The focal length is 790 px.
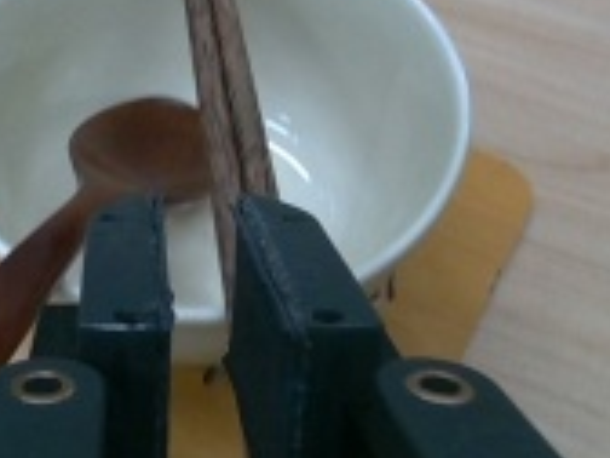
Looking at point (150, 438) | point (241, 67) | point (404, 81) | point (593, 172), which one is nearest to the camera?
point (150, 438)

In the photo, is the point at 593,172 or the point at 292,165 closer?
the point at 292,165

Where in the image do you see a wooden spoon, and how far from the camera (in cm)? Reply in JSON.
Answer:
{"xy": [132, 147], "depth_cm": 21.3}

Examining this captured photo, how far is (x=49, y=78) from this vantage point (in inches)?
8.19

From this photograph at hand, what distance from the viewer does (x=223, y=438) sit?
0.200m

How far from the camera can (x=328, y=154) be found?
0.229 metres

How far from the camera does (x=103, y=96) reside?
0.225m

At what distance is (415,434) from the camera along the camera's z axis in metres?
0.068

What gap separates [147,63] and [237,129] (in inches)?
3.01

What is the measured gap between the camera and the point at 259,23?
0.737 feet

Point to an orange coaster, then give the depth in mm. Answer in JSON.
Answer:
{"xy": [484, 227], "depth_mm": 245}

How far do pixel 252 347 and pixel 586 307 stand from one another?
0.169m

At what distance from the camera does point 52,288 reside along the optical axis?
0.410 ft

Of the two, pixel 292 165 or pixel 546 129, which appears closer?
pixel 292 165

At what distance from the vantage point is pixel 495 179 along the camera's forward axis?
0.254 metres

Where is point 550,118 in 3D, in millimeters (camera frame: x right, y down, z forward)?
(76, -36, 276)

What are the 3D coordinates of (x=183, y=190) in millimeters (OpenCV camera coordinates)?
(-32, -10, 208)

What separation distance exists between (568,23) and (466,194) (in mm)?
92

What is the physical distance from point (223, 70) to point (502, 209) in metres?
0.109
